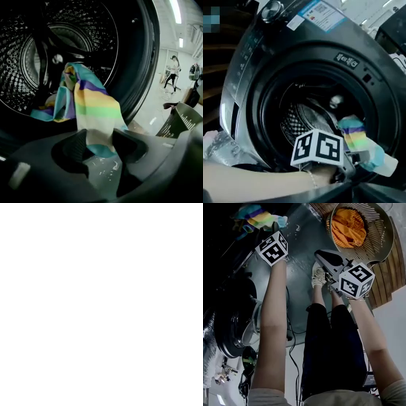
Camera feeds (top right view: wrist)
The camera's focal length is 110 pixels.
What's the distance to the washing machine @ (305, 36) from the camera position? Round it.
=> 28 centimetres.
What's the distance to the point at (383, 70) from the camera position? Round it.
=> 22 centimetres.
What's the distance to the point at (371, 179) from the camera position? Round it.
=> 27 centimetres.
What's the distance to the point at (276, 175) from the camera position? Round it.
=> 17 centimetres.
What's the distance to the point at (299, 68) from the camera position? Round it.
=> 31 centimetres.
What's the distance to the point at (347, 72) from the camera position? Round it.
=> 26 centimetres.
